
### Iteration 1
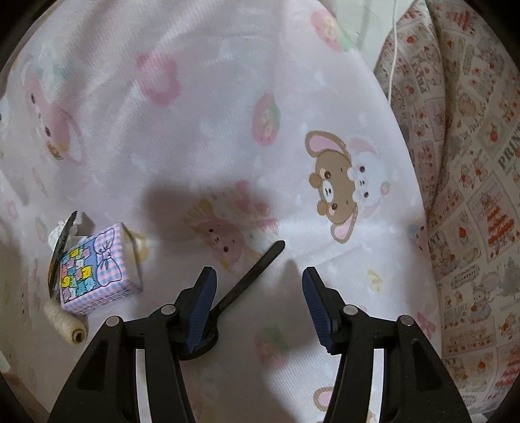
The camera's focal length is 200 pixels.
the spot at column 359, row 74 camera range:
93 mm
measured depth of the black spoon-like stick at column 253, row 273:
140 mm
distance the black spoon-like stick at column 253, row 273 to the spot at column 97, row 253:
120 mm
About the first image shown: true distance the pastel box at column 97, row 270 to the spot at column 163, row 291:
52 mm

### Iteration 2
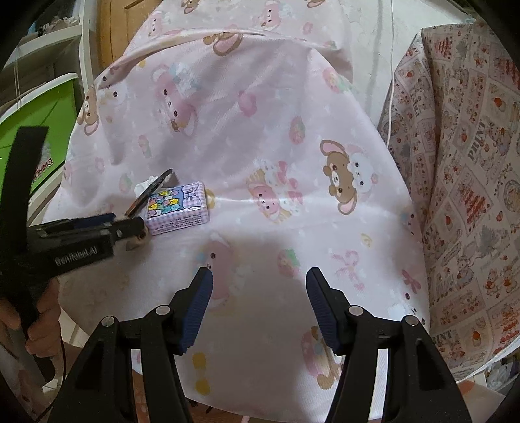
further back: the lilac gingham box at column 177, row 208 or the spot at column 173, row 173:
The spot at column 173, row 173
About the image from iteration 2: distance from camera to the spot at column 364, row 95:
289 mm
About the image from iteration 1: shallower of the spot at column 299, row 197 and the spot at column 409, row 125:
The spot at column 299, row 197

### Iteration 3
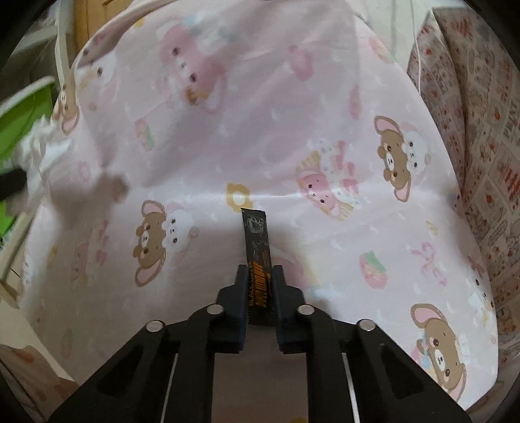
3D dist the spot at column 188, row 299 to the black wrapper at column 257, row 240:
67 mm
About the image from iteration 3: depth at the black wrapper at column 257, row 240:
150 mm
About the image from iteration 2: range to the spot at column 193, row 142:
206 mm
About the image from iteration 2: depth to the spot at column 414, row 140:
244 mm
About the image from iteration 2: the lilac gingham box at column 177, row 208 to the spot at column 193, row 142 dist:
77 mm
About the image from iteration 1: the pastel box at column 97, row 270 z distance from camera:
102 mm
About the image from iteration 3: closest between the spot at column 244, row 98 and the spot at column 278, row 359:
The spot at column 278, row 359
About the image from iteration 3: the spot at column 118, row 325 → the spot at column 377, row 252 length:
214 mm
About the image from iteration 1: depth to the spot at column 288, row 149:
127 mm
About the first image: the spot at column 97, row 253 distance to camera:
109 mm
